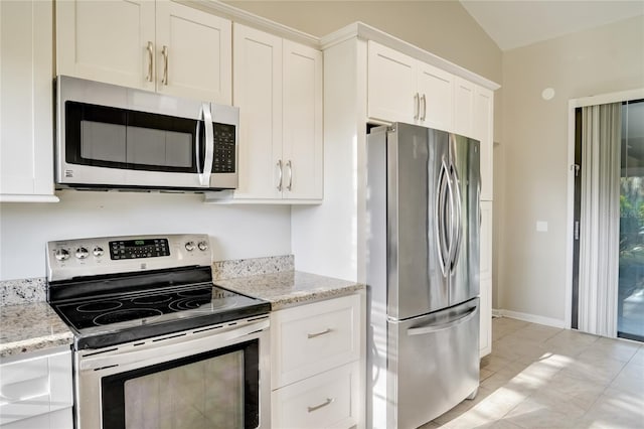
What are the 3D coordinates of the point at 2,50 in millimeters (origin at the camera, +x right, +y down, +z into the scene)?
(-1145, -586, 1437)

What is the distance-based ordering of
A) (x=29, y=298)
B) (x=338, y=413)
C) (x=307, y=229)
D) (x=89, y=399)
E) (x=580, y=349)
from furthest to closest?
(x=580, y=349), (x=307, y=229), (x=338, y=413), (x=29, y=298), (x=89, y=399)

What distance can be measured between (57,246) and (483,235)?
2873 millimetres

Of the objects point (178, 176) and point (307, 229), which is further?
point (307, 229)

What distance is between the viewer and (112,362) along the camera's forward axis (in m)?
1.37

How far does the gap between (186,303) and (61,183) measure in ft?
2.29

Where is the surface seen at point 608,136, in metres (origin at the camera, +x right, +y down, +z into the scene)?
(2.85, -0.78, 3.99)

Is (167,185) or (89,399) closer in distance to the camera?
(89,399)

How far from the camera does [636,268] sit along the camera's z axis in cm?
390

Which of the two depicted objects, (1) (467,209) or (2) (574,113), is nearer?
(1) (467,209)

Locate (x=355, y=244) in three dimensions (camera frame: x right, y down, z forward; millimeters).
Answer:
(189, 166, 2244)

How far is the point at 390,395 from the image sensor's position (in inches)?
85.2

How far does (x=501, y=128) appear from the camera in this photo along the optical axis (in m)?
4.79

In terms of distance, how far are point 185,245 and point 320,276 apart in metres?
0.80

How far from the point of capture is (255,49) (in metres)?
2.12

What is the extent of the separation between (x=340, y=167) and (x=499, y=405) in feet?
6.38

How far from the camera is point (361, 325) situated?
225cm

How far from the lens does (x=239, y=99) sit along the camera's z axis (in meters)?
2.08

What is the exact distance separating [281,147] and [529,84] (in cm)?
366

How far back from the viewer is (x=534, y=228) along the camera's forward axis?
15.0 feet

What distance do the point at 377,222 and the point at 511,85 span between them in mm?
3542

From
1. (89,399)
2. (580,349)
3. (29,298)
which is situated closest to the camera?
(89,399)

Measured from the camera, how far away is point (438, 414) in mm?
2385
